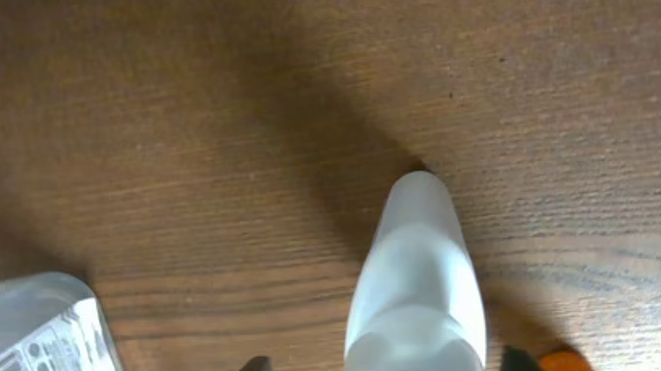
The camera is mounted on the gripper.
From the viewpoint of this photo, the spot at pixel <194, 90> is 8.4 in away.
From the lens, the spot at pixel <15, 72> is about 8.7 in away.
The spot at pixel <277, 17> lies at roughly 8.0 in from the camera.
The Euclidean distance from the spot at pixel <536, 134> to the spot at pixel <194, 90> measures 5.3 in.
